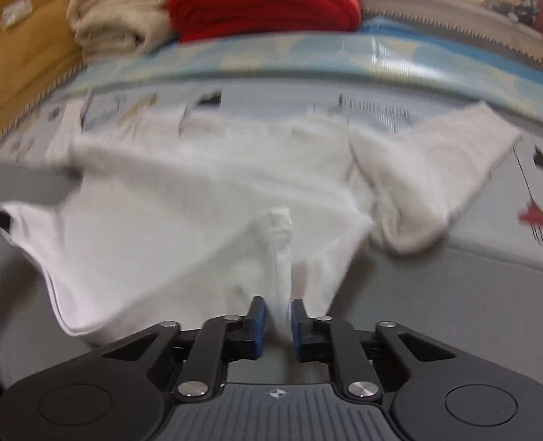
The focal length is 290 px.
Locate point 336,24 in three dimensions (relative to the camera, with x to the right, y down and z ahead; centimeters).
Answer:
(17.2, -54.1, 64.9)

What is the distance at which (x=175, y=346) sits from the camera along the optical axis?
80mm

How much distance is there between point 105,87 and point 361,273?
87.2 cm

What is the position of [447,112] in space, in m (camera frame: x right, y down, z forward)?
(0.303, -0.193, 0.411)

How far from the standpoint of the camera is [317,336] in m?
0.092

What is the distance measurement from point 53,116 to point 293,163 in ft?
2.715

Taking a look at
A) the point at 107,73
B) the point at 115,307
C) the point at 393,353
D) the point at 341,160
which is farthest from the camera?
the point at 107,73

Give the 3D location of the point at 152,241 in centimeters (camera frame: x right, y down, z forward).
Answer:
(-11.2, 1.8, 25.6)

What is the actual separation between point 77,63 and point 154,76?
0.820 metres

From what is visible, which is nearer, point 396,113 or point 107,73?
point 396,113

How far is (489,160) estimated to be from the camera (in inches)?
12.85

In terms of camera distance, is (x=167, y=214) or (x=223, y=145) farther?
(x=223, y=145)

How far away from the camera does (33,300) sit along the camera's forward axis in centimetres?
26.2

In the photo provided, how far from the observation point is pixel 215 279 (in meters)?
0.197

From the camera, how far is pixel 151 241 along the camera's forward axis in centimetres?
25.6

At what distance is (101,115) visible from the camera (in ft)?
1.878

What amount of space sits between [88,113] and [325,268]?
2.399 feet

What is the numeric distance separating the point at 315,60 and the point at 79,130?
1.823 ft

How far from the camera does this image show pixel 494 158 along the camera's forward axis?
12.95 inches

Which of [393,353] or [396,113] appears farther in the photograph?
[396,113]

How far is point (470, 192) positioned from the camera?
0.965 ft

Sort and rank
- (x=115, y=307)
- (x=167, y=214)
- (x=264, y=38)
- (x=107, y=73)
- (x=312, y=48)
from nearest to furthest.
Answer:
(x=115, y=307)
(x=167, y=214)
(x=312, y=48)
(x=264, y=38)
(x=107, y=73)

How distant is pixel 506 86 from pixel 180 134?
762mm
